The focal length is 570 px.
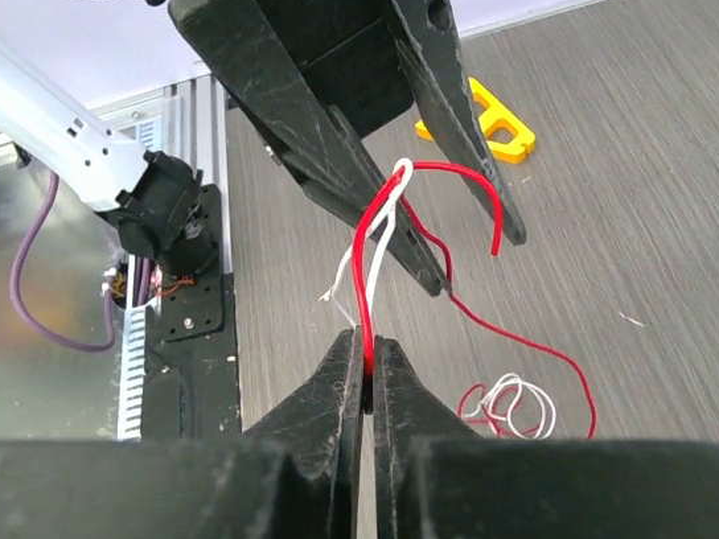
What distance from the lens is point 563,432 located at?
0.471 meters

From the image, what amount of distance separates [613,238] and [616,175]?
7.9 cm

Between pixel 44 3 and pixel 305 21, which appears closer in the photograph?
pixel 305 21

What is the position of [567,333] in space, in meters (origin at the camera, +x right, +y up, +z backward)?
(0.190, -0.059, -0.514)

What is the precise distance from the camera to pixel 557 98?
657mm

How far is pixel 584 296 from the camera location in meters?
0.528

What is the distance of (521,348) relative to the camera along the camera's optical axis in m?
0.518

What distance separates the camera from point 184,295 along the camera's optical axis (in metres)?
0.628

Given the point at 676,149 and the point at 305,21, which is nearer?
the point at 305,21

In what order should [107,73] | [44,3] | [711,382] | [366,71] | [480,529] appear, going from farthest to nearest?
[107,73], [44,3], [711,382], [366,71], [480,529]

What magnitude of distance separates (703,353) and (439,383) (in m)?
0.229

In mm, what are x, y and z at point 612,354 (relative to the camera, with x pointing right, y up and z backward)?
(224, -76, -496)

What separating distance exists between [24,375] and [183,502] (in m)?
0.705

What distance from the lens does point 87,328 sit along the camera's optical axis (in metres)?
0.646

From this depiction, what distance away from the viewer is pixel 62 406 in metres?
0.600

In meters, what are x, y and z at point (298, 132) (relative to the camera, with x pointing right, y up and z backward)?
(-0.019, 0.043, -0.182)

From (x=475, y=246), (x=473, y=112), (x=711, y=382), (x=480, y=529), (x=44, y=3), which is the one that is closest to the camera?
(x=480, y=529)

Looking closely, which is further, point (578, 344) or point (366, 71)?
point (578, 344)

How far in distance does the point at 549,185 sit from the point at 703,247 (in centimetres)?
16.0

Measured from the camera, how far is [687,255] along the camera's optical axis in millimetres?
524

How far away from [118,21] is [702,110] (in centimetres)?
70.7

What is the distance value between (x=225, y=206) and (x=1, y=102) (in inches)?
10.91

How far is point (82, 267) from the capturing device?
69.5cm
